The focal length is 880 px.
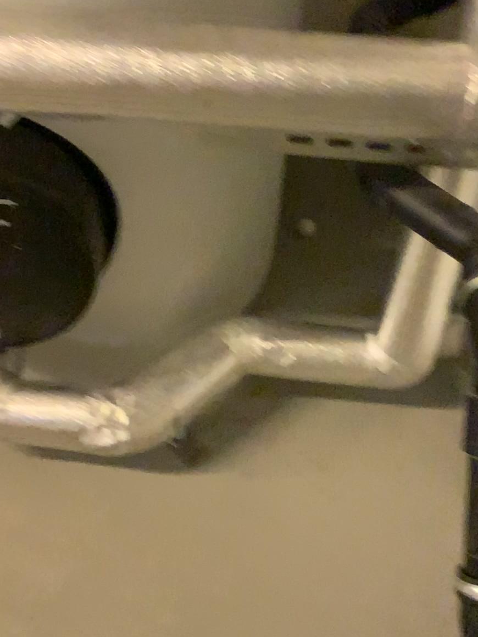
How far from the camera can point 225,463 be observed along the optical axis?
5.06 feet

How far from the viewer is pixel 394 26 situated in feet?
5.20

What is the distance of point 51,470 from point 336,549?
1.60 ft

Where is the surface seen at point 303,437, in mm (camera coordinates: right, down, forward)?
(115, 213, 1590)

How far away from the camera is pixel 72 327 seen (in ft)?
4.98

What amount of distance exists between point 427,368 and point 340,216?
0.50 m

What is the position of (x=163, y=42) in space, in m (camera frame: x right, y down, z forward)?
(-0.08, -0.29, 0.90)

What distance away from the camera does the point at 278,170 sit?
1786 millimetres

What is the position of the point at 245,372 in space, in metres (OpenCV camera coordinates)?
(0.01, 0.09, 1.53)

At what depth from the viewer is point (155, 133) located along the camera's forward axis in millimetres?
1318

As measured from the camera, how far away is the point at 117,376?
1571 mm

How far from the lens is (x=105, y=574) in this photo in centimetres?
138

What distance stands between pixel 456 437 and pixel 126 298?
2.12 feet

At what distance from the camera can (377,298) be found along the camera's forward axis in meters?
1.81

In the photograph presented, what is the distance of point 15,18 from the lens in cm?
94
